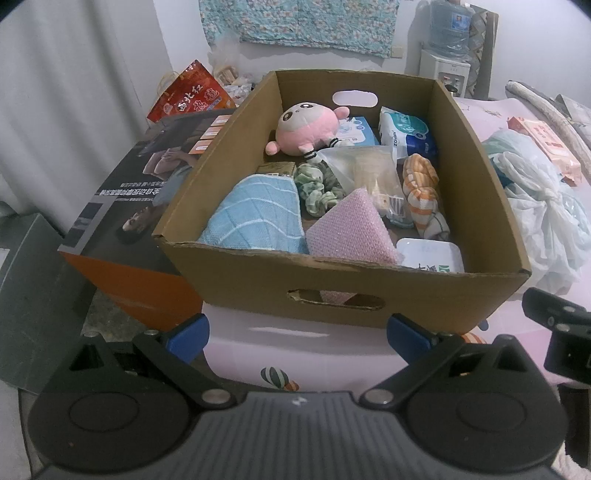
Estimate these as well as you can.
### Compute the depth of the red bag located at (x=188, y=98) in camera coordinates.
120.4 cm

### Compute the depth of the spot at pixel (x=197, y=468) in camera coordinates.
3.7 cm

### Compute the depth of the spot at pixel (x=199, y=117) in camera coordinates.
69.7 cm

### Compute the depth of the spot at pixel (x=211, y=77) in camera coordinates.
122.5 cm

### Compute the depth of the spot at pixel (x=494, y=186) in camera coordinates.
20.0 cm

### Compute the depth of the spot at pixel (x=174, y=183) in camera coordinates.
51.4 cm

